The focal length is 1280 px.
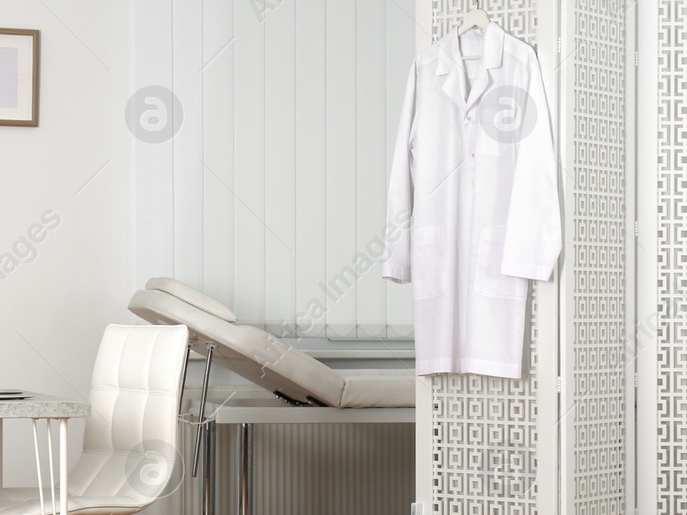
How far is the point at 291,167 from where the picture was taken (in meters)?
5.19

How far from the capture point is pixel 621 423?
399cm

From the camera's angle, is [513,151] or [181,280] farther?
[181,280]

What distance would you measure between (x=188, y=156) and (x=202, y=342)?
99 centimetres

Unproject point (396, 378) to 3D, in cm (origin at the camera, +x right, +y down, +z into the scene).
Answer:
(19, 44, 461)

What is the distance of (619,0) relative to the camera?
13.3ft

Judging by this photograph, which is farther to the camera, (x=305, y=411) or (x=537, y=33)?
(x=305, y=411)

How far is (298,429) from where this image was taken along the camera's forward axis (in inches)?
202

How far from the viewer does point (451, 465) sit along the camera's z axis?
12.9 ft

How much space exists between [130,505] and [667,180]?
1.95 meters

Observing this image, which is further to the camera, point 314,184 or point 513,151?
point 314,184

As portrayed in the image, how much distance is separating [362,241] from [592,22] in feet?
5.32

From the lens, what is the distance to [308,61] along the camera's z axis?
5230 millimetres

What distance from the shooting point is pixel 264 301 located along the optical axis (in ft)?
16.8

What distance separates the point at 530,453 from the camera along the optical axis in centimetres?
381

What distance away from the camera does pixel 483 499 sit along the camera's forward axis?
3.88m

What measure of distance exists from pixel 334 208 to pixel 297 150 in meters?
0.28

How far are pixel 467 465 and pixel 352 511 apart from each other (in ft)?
4.40

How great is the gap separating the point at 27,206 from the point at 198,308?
3.39 ft

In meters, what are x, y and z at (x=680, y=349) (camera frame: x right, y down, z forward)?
(1.06, 0.29, 4.03)

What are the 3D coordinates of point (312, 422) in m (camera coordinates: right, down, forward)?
(-0.11, 0.62, 4.80)
